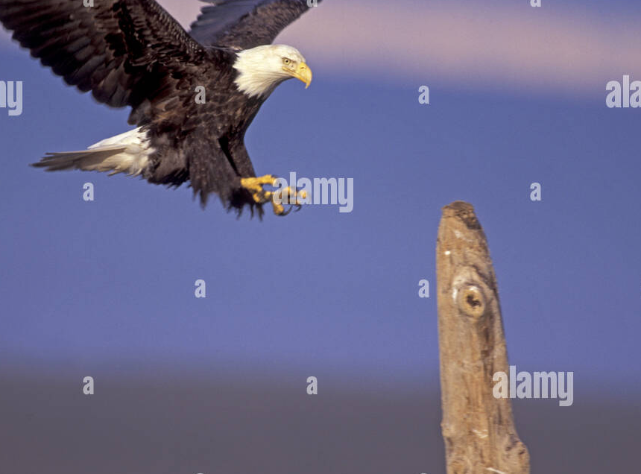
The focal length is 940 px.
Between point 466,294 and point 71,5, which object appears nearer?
point 466,294

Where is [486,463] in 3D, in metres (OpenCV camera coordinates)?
(0.51, 0.70, 2.91)

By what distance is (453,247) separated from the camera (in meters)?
2.94

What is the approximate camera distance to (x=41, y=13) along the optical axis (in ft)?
12.9

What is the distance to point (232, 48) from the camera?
4484 millimetres

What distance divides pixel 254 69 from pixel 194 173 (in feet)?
1.76

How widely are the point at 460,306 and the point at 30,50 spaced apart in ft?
7.56

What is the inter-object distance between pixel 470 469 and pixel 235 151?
2002 millimetres

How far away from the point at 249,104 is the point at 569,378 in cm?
236

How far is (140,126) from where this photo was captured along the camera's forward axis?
434 centimetres

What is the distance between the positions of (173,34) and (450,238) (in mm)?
1730

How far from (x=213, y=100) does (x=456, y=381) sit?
1890mm

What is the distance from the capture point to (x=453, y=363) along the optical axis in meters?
2.94

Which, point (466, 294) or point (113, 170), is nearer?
point (466, 294)

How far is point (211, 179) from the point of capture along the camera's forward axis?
4.14 metres

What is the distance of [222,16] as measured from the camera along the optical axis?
5.49 meters

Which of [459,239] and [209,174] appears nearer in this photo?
[459,239]

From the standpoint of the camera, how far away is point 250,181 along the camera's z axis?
4042 mm

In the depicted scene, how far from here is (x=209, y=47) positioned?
4277 mm

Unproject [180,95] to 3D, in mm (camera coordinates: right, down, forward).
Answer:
(-636, -643, 4251)

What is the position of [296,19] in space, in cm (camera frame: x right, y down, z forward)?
(-14, -121, 521)
